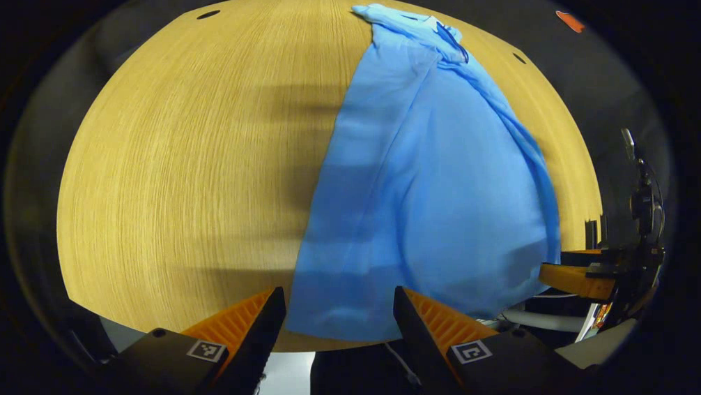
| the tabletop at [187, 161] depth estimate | 17.1 cm. |
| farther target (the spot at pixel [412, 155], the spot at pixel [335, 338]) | The spot at pixel [412, 155]. |
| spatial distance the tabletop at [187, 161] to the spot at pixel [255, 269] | 13.4 cm. |
